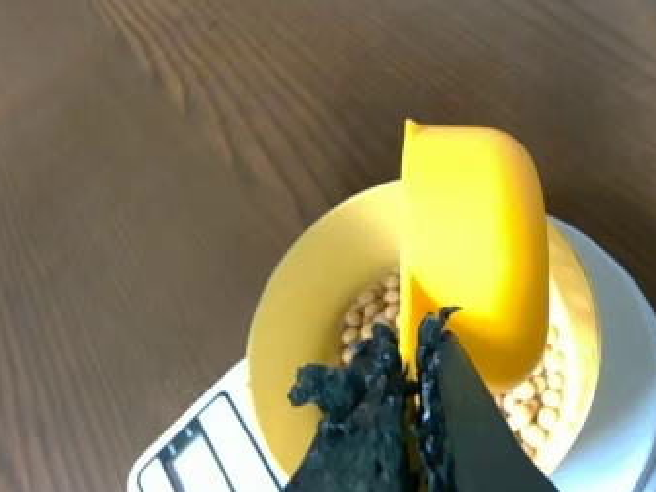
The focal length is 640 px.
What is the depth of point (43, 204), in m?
0.42
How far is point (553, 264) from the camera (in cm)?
21.3
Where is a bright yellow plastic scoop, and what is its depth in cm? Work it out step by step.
Position in the image: (471, 233)
Edges: (401, 256), (547, 256)
Size in the image = 547 - 401 = 146 px
True size ≈ 3.0 cm
Distance from the camera = focal length × true size / size in the image = 640 × 3.0 / 146 = 13.2 cm
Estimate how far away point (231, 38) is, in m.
0.47
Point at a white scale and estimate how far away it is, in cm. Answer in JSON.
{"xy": [207, 473], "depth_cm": 26.6}
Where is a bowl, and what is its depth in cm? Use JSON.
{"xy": [346, 250], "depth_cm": 25.2}
